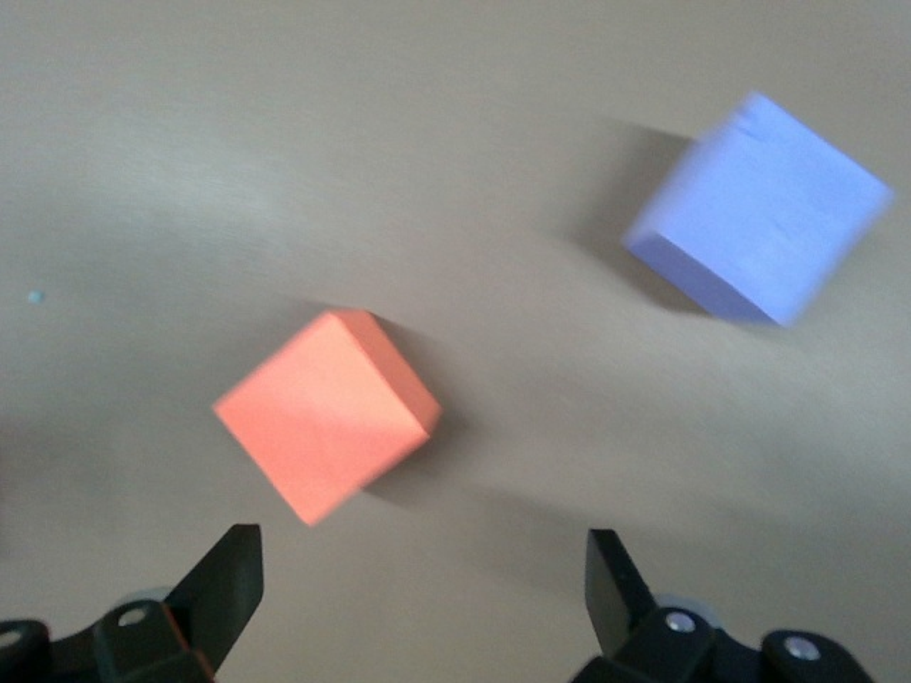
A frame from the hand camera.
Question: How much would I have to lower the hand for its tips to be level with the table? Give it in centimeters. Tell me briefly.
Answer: The drop is 10.7 cm.

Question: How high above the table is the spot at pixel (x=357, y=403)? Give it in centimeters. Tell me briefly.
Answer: Its height is 6.0 cm.

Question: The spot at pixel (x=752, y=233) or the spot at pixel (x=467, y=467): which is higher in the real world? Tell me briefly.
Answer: The spot at pixel (x=752, y=233) is higher.

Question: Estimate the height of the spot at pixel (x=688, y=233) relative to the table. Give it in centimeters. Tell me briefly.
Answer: It's 6.4 cm up.

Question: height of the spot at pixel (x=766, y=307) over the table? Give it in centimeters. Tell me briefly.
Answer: It's 6.4 cm up.

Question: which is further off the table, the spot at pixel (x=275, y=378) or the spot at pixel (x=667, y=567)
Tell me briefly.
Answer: The spot at pixel (x=275, y=378) is higher.

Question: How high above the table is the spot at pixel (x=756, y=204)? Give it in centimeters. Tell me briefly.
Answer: Its height is 6.7 cm.

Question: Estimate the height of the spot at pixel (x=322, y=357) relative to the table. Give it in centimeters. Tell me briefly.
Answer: Its height is 6.0 cm.

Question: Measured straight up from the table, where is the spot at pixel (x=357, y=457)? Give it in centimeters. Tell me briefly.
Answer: It's 6.0 cm up.

